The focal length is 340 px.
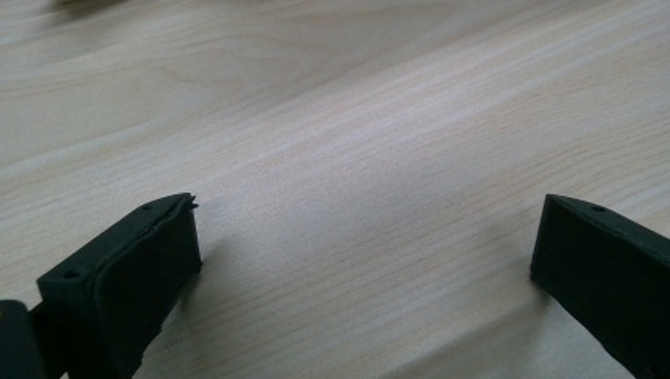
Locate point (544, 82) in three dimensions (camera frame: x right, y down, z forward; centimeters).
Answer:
(7.7, -3.9, 12.5)

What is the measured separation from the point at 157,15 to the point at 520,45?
149 mm

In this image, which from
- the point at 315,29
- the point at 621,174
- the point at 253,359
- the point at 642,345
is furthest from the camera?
the point at 315,29

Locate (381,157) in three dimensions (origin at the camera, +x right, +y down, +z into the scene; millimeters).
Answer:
(15, -11, 112)

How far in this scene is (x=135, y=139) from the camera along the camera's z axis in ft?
0.38

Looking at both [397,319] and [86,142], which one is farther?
[86,142]

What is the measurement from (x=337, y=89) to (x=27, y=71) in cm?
11.9

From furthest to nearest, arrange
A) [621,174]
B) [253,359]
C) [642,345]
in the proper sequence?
[621,174]
[253,359]
[642,345]

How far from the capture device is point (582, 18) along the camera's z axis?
141 mm

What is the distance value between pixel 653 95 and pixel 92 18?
0.724ft

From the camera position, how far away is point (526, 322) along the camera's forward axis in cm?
9.0

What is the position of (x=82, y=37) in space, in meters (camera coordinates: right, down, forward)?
(-0.102, -0.062, 0.138)

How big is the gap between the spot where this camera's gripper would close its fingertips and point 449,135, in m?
0.04

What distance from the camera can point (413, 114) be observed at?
12.0 cm

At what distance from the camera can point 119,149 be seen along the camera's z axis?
4.51 inches

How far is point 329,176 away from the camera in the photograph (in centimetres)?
10.9

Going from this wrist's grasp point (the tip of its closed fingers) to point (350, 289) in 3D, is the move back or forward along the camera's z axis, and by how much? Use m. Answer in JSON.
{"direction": "back", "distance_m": 0.020}

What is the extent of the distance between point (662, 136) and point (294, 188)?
0.408 ft

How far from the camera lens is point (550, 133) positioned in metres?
0.12

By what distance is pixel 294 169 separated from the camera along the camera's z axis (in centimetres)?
11.0

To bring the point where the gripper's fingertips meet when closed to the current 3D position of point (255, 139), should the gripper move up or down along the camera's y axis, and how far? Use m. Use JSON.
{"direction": "up", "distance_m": 0.024}

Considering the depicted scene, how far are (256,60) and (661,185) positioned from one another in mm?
143

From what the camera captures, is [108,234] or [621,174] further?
[621,174]

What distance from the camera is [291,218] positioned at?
103 millimetres

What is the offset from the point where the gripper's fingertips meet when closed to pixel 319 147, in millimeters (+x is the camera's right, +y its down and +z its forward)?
(-15, -21, 1)

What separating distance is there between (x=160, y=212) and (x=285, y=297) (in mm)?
39

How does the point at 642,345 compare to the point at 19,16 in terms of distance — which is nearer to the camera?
the point at 642,345
